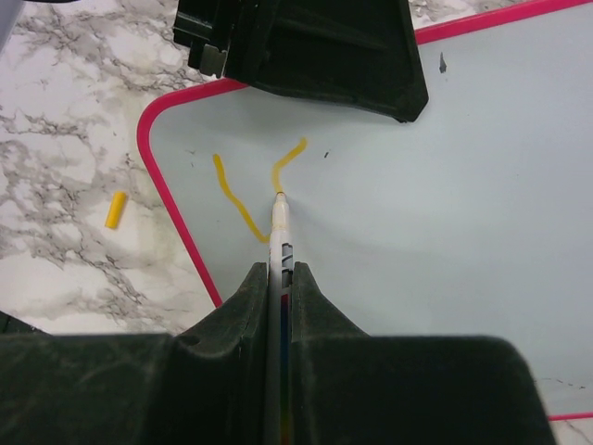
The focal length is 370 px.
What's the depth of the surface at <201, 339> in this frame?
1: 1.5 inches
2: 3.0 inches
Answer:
2
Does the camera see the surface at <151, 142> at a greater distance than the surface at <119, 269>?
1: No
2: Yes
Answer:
1
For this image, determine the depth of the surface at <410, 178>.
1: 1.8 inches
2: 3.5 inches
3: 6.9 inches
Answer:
3
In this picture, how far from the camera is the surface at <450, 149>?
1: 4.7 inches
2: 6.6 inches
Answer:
2
